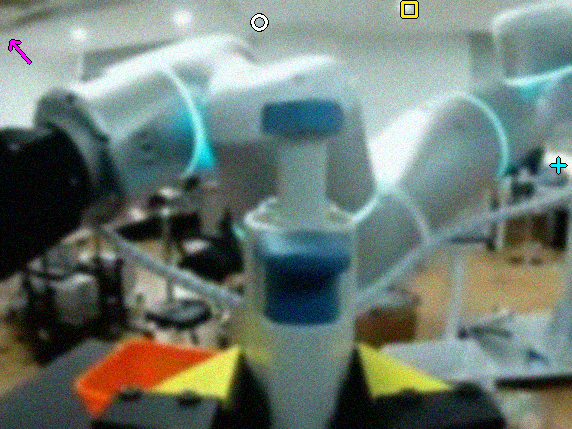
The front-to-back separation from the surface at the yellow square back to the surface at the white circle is two feet.
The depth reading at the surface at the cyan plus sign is fifteen feet.
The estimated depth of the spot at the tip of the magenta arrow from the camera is fifteen feet.
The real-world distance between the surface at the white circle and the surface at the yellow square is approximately six feet.
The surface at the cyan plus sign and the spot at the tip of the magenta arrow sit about twenty-three feet from each other.
